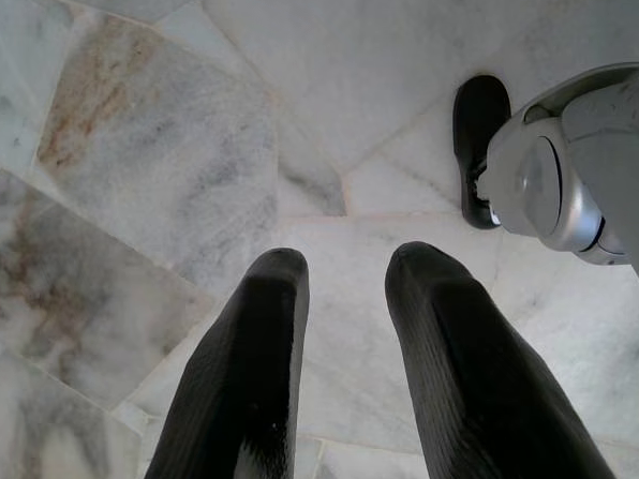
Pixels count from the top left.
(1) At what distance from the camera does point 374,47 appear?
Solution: 59.2 cm
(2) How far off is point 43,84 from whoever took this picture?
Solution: 70.0 cm
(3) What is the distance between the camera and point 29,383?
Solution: 87.0 cm
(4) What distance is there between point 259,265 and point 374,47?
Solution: 58.0 cm
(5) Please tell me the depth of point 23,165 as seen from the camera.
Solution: 74.7 cm
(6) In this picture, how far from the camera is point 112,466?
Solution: 88.1 cm
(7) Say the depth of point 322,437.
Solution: 76.2 cm
